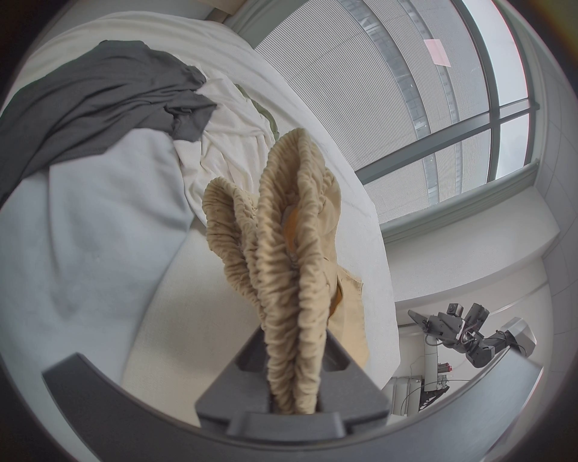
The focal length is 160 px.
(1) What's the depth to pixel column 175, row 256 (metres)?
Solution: 0.128m
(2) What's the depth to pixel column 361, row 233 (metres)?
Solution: 0.637m
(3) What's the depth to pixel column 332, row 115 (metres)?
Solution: 0.970m
